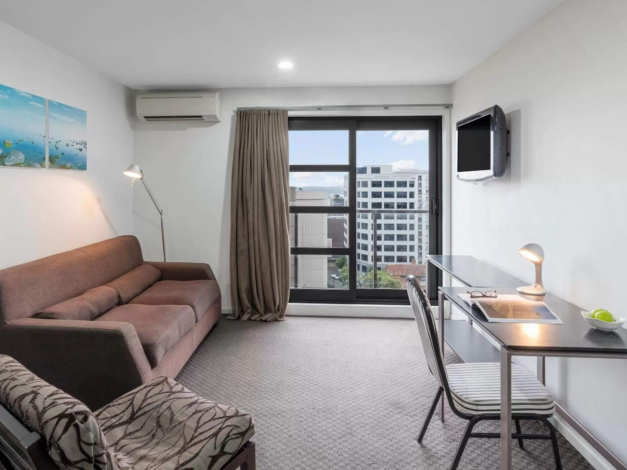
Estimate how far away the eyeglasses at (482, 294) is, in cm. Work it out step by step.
Edges: (467, 292), (496, 292)
Actual size ≈ 15.5 cm
Apparent size = 496 − 467 = 29 px
Focal length ≈ 410 px
Distance from the camera = focal length × actual size ÷ apparent size = 410 × 15.5 ÷ 29 = 219.1 cm
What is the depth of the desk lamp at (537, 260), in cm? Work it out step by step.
Edges: (531, 243), (531, 295)
Actual size ≈ 27.9 cm
Apparent size = 295 − 243 = 52 px
Distance from the camera = focal length × actual size ÷ apparent size = 410 × 27.9 ÷ 52 = 220.0 cm
